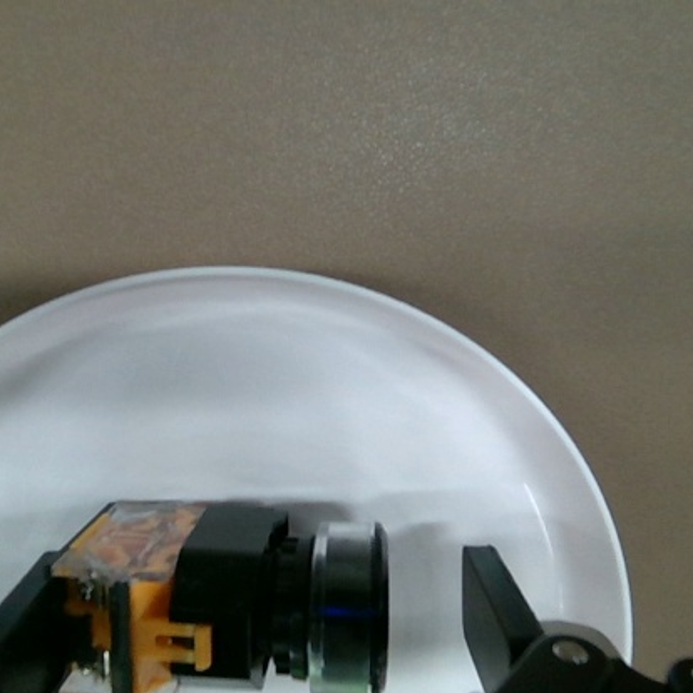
What is the lateral distance, with direction, from the gripper tips to the orange switch located at (228, 598) (centimetres)? left by 0.6 cm
